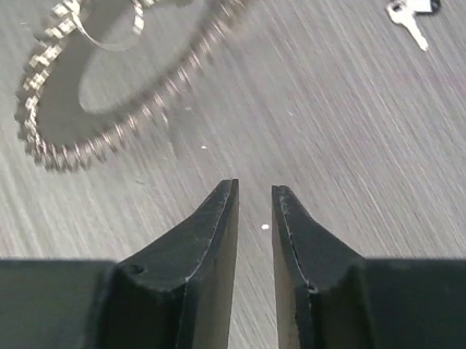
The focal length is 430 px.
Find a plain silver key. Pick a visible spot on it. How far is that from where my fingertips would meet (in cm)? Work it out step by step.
Where the fingertips would meet: at (252, 193), depth: about 14.9 cm
Plain silver key: at (401, 12), depth: about 39.0 cm
Ahead = object depth - fingertip depth = 39.0 - 14.9 = 24.1 cm
Right of the fingertips: about 13.2 cm
Down from the fingertips: about -13.7 cm
Total distance = sqrt(ahead^2 + right^2 + down^2) = sqrt(24.1^2 + 13.2^2 + (-13.7)^2) = 30.7 cm
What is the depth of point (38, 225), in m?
0.316
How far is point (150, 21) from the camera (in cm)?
35.8
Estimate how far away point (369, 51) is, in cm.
38.1
